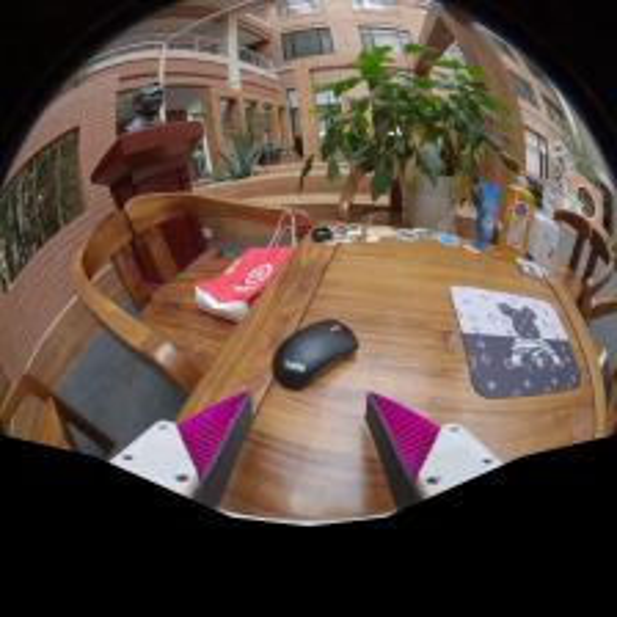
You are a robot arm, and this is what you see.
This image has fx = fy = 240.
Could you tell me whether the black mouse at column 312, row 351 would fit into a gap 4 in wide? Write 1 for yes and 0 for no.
1
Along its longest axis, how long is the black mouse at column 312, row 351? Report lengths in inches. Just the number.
3.5
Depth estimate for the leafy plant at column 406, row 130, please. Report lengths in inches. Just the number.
25.5
